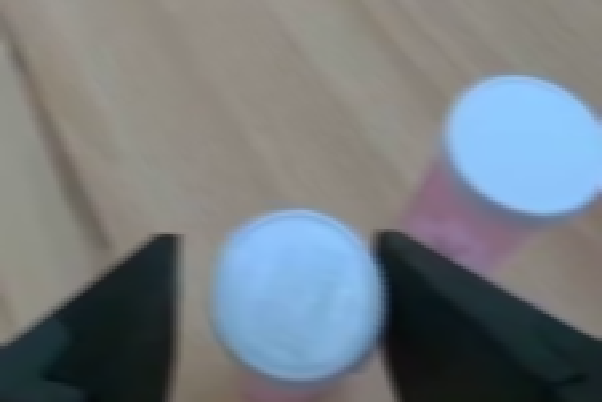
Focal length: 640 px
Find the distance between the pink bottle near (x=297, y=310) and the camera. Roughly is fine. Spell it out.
Nine centimetres.

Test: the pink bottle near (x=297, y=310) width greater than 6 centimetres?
Nope.

